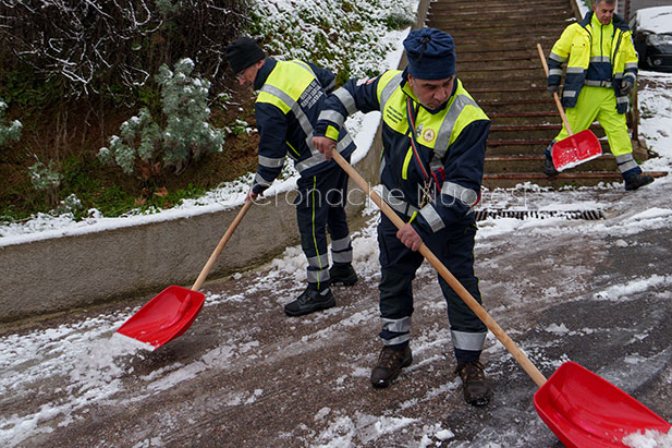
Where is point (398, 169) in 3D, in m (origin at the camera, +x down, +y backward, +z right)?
(-0.26, -2.80, 0.30)

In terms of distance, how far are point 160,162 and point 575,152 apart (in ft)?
13.6

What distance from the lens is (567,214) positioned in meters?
5.45

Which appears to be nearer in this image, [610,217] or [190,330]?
[190,330]

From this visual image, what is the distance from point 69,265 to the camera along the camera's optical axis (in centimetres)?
446

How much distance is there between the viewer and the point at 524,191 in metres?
6.42

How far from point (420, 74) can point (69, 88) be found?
4.41 m

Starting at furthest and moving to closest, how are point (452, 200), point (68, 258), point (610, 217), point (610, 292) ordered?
point (610, 217) → point (68, 258) → point (610, 292) → point (452, 200)

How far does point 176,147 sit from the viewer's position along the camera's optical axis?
516 cm

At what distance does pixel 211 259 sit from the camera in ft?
12.6

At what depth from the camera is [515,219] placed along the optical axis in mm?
5428

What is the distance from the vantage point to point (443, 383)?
9.63 ft

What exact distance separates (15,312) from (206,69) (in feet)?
9.94

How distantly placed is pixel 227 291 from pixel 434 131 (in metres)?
2.54

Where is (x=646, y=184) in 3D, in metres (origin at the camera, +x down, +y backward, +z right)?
(-0.41, -6.10, 3.28)

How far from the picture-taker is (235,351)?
361 cm

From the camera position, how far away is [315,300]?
4.07 m

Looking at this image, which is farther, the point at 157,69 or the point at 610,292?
the point at 157,69

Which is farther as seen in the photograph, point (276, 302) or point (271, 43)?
point (271, 43)

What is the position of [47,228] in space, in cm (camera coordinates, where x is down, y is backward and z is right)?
(3, -468, -219)

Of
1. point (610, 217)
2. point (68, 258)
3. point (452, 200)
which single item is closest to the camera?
point (452, 200)

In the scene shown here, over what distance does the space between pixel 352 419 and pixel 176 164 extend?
3266mm

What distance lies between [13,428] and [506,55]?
8022mm
